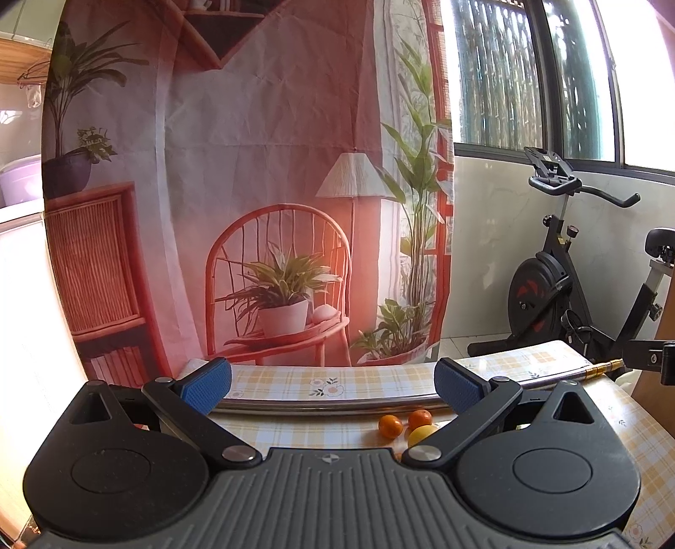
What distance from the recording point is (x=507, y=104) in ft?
4.283

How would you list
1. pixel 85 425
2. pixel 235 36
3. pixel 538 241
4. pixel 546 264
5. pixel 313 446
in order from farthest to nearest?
1. pixel 538 241
2. pixel 546 264
3. pixel 235 36
4. pixel 313 446
5. pixel 85 425

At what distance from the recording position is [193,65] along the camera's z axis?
0.481 metres

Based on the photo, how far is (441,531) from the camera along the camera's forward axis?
0.124ft

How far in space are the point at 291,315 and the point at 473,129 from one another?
4.391 feet

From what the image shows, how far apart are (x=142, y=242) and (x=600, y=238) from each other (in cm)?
164.2

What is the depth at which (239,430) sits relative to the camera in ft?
1.435

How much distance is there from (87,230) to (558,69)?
2.136m

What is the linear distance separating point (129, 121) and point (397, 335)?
0.959 m

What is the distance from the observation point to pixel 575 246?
3.768 feet

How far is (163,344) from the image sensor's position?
0.620 metres

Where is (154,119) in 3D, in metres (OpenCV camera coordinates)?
(-0.345, -0.323, 0.481)

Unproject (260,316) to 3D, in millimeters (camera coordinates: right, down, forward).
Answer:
(-167, 72, 729)

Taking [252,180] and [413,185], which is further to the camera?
[413,185]

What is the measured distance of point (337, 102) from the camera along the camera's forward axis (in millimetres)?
687

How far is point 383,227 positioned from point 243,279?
419 mm

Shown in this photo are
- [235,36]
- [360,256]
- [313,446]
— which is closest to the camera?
[313,446]

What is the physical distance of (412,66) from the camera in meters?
0.783

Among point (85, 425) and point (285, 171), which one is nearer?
point (85, 425)

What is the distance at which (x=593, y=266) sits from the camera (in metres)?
1.067

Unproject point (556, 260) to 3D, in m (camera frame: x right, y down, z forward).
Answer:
(0.903, -0.102, 1.031)

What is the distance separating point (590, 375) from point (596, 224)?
38.50 inches

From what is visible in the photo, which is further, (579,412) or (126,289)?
(126,289)
